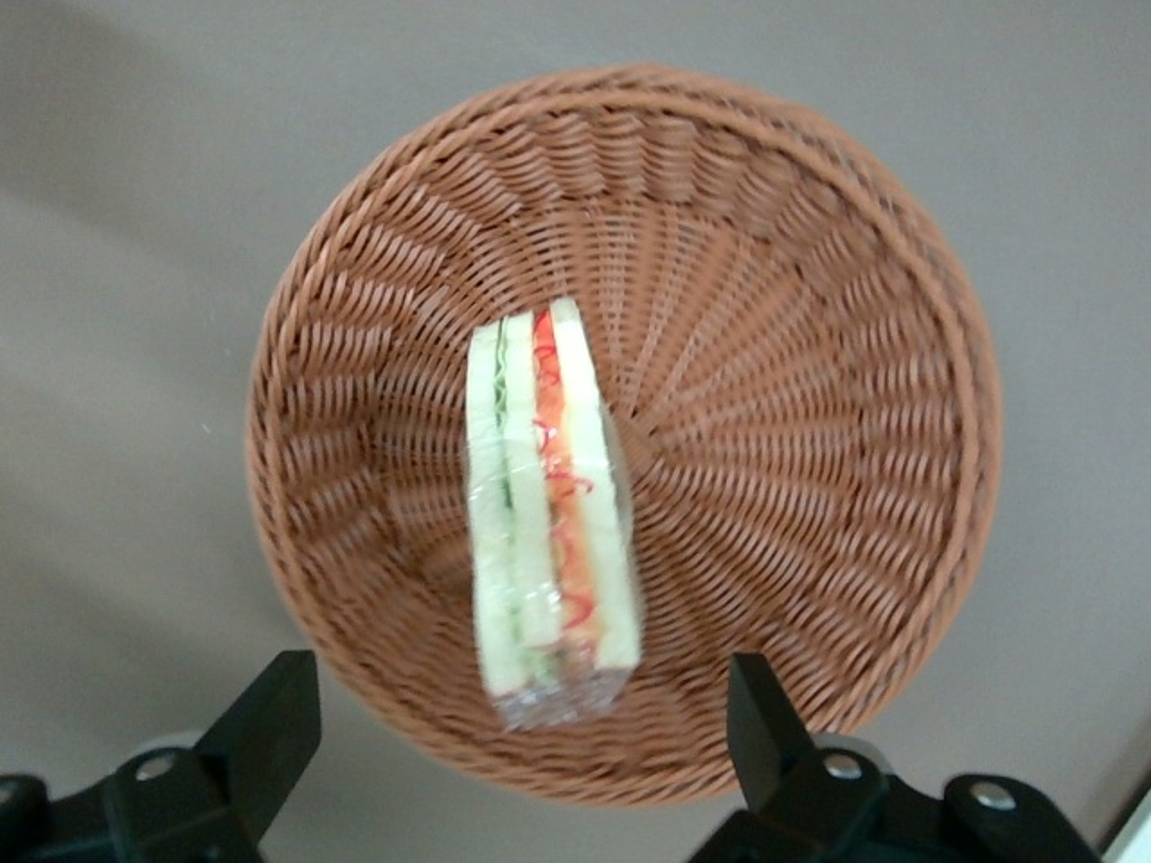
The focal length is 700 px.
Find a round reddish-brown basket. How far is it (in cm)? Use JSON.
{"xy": [810, 360], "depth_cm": 29.8}
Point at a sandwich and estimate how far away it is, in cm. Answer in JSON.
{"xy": [549, 506], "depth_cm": 23.2}
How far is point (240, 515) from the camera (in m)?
0.336
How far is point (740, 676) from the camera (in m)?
0.134
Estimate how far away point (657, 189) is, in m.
0.287
